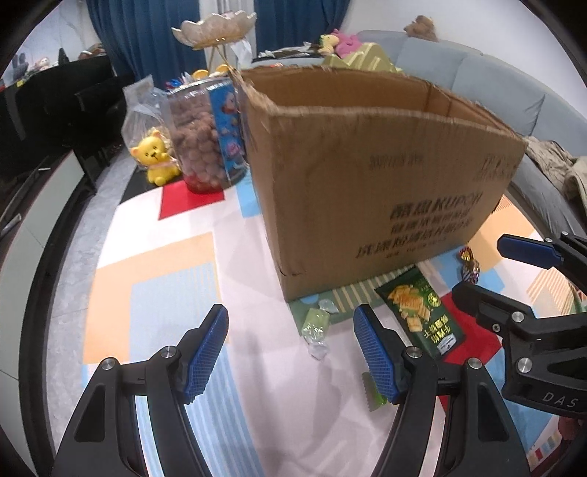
In this picture, how far from the camera is the point at (x=120, y=246), in millimetres? Just the number.
237
How far does the camera sit from the point at (x=411, y=286), in millimetres? Just the number.
179
Give me the depth of the point at (x=386, y=227). Give it in millimetres. Just the number.
133
Tell me by how much the point at (x=214, y=225) is farther from the camera than the point at (x=320, y=145). Give it in millimetres. Just the number.
170
The point at (x=120, y=302): more than 100 mm from the lens or not?
Yes.
If you stretched a string from the point at (x=214, y=225) straight to the point at (x=320, y=145), how long would it be, in millimetres? Just the number.
197
Where along the depth axis is the point at (x=261, y=346), counting from the camera, in millimetres? Just the number.
164
How far would I have to move to get from the point at (x=261, y=346) to the point at (x=411, y=286) in a straight line, in millimetres? Just the number.
138
